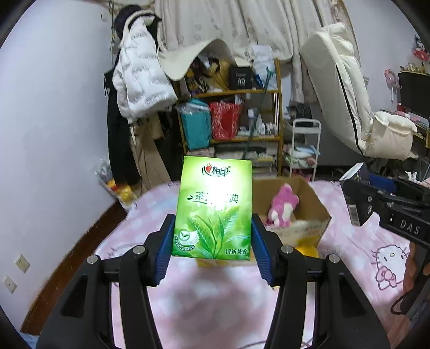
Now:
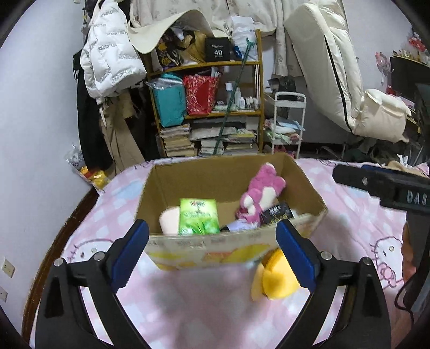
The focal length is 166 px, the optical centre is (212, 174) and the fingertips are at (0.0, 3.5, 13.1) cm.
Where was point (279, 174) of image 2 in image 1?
[295, 193]
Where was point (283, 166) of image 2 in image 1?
[299, 186]
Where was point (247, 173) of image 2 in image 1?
[268, 193]
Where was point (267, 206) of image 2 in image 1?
[287, 219]
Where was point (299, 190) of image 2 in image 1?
[310, 205]
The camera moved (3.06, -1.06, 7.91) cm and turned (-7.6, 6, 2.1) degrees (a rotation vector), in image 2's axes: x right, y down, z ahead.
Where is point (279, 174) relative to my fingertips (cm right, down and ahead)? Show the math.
Same point in image 1: (295, 193)
Lens distortion: small
With the camera's turn undone = (295, 193) rotated by (7.6, -6, -2.1) degrees = (274, 168)
Disparity in y = 168 − 174 = -6 px, too small to triangulate
Depth by eye ≈ 30.5 cm
Right of the camera ≈ 13.0 cm
Down from the camera ≈ -0.1 cm
Offset = (right, down, depth) − fingertips = (13.0, -0.1, 30.5) − (0.0, 3.5, 13.1) = (13.0, -3.6, 17.4) cm
Would the fingertips close on that exact spot? no
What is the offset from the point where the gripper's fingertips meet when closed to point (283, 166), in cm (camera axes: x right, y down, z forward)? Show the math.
Same point in image 1: (299, 186)
Lens distortion: too large to triangulate
Depth by eye ≈ 29.3 cm
Right of the camera ≈ 13.4 cm
Down from the camera ≈ -1.7 cm
Offset = (right, down, depth) − fingertips = (13.4, -1.7, 29.3) − (0.0, 3.5, 13.1) = (13.4, -5.2, 16.2) cm
Would the fingertips close on that exact spot? no
